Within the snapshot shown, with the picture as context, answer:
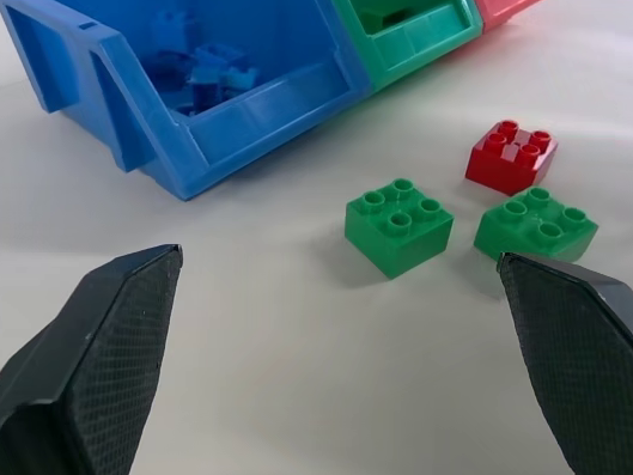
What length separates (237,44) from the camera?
0.29 m

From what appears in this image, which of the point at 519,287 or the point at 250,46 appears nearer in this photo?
the point at 519,287

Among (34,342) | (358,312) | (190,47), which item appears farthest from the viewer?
(190,47)

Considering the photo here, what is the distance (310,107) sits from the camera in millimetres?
238

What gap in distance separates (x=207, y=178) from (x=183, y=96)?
0.10 metres

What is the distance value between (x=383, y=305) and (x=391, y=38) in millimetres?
163

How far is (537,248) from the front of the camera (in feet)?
0.62

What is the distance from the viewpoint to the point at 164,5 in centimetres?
29.0

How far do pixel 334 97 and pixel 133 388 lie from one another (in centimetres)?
20.1

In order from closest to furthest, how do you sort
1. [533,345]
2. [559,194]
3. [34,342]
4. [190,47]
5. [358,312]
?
1. [34,342]
2. [533,345]
3. [358,312]
4. [559,194]
5. [190,47]

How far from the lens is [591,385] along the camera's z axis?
0.234 ft

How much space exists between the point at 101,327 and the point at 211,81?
229mm

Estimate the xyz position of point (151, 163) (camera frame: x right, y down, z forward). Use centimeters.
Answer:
(-8.3, -3.7, 23.4)

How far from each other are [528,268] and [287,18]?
21.4cm

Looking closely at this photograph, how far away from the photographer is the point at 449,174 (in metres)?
0.25

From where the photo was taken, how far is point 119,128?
0.723 feet

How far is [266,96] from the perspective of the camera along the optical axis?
0.23 metres

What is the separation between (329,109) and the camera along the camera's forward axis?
0.24 m

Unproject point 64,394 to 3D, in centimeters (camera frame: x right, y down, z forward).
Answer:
(-3.1, 1.9, 5.6)

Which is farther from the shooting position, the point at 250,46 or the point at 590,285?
the point at 250,46

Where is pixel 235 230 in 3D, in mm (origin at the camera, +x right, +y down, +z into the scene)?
(-38, -3, 220)

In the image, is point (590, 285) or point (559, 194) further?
point (559, 194)

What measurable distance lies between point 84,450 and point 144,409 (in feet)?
0.06
